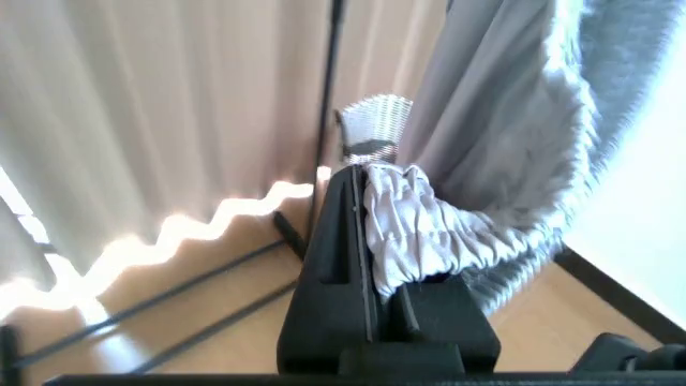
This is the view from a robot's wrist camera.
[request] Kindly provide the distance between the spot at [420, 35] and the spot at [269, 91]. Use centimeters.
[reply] About 60.7 cm.
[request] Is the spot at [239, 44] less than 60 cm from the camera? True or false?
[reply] False.
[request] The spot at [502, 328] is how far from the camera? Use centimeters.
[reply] About 102.5 cm.
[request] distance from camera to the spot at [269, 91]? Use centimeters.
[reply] About 93.2 cm.
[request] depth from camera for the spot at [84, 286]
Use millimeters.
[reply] About 924 mm.
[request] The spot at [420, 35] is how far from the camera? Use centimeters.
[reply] About 120.2 cm.
